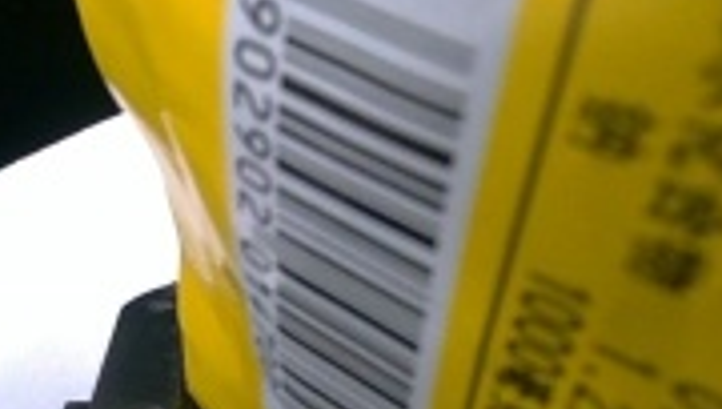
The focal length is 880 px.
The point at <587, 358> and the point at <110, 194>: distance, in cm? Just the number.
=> 29.2
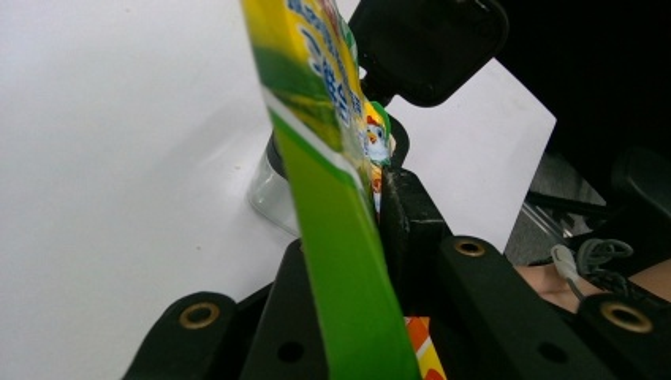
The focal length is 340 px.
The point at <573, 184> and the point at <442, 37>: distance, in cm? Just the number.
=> 159.1
